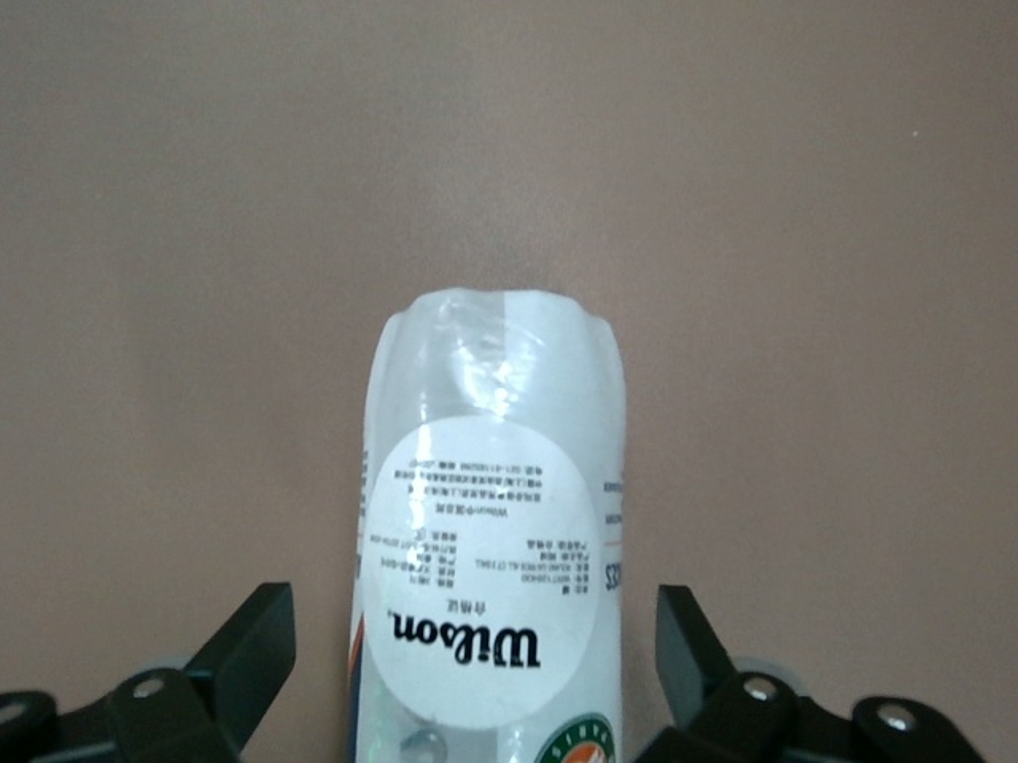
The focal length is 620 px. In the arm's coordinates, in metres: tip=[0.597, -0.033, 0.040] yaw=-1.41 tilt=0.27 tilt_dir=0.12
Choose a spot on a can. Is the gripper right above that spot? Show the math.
Can: at (492, 525)
Where the gripper would land: (475, 621)
Gap right in the picture ≈ 0.006 m
Gap up in the picture ≈ 0.026 m
Picture right, in the arm's axes = (cos(yaw), sin(yaw)) = (cos(-1.41), sin(-1.41)) = (0.160, -0.987)
Picture up, in the arm's axes = (-sin(yaw), cos(yaw)) = (0.987, 0.160)
Move = gap right × picture right + gap up × picture up = 0.006 × (0.160, -0.987) + 0.026 × (0.987, 0.160) = (0.027, -0.002) m
New position = tip + move = (0.597, -0.033) + (0.027, -0.002) = (0.624, -0.035) m
Length of the move = √(0.027² + (-0.002)²) = 0.027 m
Lined up (within 0.02 m)? 0.027 ≥ 0.02, so no
